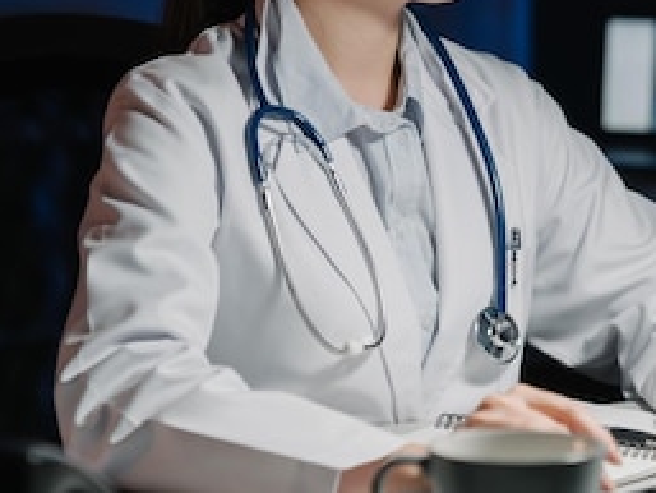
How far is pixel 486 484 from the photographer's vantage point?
1148mm

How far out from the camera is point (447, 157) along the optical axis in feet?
6.30

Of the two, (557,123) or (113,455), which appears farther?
(557,123)

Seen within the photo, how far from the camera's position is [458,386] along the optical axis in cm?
188

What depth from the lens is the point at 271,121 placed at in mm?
1828

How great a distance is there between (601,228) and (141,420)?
633 millimetres

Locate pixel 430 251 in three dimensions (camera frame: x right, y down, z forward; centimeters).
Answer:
(9, 0, 190)

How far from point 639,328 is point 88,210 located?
1.69 feet

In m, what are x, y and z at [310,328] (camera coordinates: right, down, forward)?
(-0.01, 0.07, 1.78)

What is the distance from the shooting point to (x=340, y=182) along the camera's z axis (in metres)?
1.83

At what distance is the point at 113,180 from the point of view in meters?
1.71

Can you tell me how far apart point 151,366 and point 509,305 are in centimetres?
45

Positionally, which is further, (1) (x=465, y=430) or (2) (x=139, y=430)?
(2) (x=139, y=430)

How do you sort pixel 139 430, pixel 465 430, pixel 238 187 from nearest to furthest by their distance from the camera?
1. pixel 465 430
2. pixel 139 430
3. pixel 238 187

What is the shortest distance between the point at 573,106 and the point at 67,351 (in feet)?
10.9

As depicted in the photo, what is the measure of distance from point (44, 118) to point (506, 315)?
1.41ft

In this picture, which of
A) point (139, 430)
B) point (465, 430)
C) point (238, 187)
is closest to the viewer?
point (465, 430)

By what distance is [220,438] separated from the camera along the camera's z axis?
146cm

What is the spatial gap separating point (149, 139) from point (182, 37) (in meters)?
0.26

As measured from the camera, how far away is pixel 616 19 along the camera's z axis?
4.19m

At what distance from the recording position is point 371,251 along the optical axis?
181 centimetres

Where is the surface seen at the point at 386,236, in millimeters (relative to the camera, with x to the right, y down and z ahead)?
(49, -8, 1835)

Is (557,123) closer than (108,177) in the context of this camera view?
No
